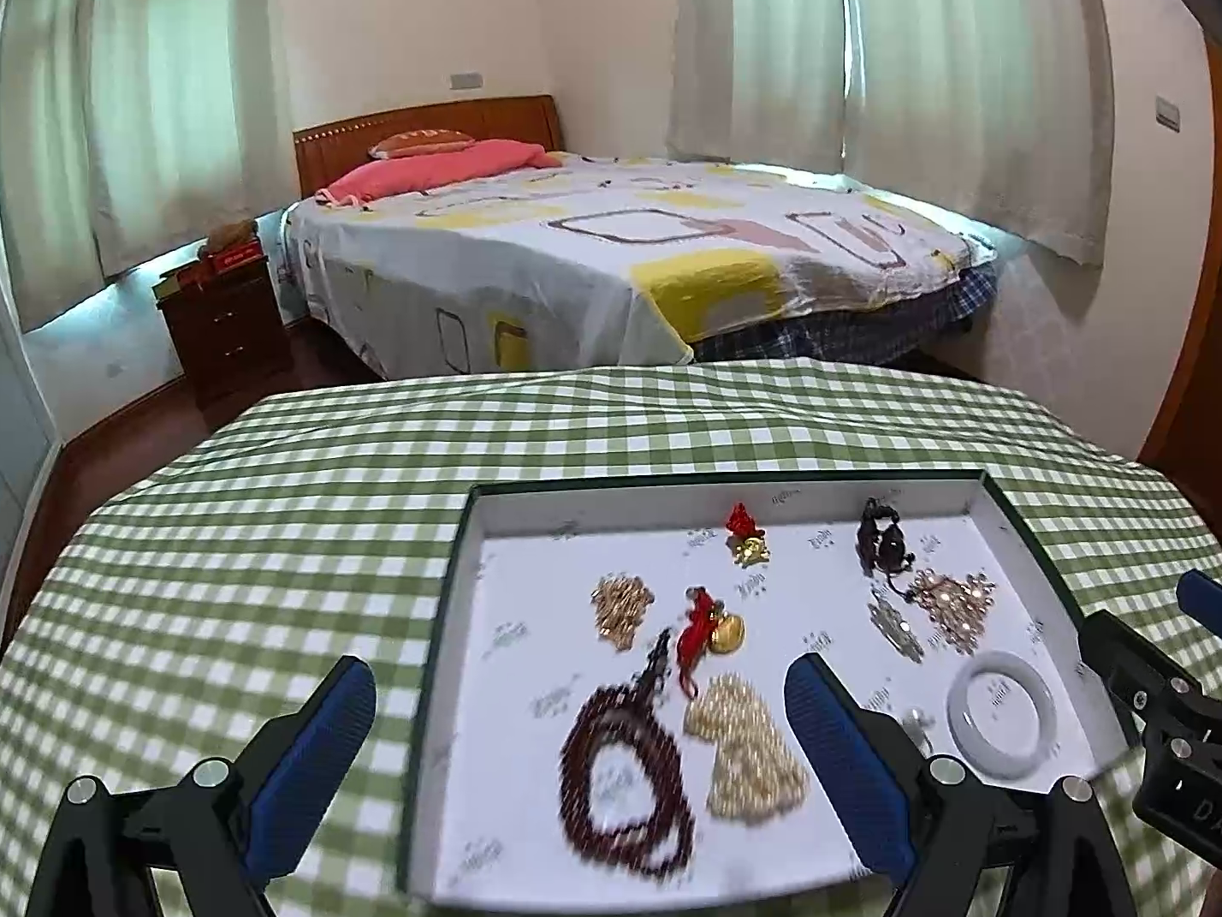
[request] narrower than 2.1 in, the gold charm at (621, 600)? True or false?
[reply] true
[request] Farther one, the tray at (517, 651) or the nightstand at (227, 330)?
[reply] the nightstand
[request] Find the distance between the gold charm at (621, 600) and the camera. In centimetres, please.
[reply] 25.6 cm
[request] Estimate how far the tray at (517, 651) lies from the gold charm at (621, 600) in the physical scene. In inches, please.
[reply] 2.2 in
